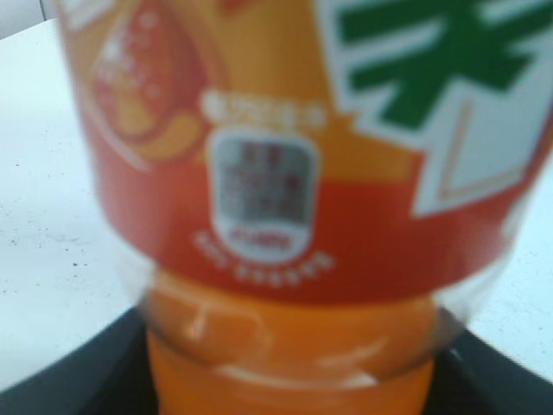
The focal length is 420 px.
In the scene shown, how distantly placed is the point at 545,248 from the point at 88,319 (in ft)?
0.727

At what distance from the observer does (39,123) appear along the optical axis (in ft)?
1.008

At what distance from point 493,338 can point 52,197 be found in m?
0.230

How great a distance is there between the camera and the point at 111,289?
0.188 metres

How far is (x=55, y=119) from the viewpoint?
0.311 m

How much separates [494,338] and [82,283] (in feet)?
0.580

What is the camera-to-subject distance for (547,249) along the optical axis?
0.220 meters

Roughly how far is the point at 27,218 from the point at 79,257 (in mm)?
46

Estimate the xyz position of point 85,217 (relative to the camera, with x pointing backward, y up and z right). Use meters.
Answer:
(-0.227, -0.013, -0.102)

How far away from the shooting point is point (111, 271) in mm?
196

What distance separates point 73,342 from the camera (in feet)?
0.547

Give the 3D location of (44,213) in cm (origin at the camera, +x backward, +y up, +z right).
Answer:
(-22.9, -1.1, -12.4)

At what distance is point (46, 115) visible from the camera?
1.039ft

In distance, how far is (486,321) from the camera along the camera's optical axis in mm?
182

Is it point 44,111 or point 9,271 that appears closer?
point 9,271

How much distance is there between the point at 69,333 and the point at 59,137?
0.168 meters

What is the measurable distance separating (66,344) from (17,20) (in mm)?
362

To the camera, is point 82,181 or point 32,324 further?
point 82,181

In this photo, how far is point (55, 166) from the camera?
0.265 m

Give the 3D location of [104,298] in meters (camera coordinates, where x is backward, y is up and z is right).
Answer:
(-0.184, -0.045, -0.074)
